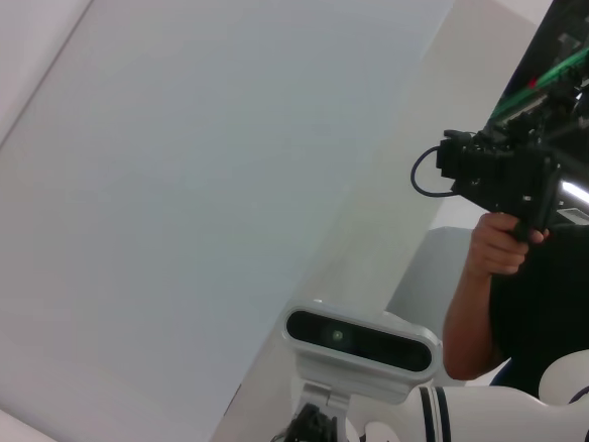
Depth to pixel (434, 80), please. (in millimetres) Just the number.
1600
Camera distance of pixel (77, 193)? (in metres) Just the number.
0.696
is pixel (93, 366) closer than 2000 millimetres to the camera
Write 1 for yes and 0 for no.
1
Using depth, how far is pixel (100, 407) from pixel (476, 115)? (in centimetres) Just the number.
124.7
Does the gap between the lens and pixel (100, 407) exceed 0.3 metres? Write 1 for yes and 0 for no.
1
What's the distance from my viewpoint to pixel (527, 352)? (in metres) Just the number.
0.883
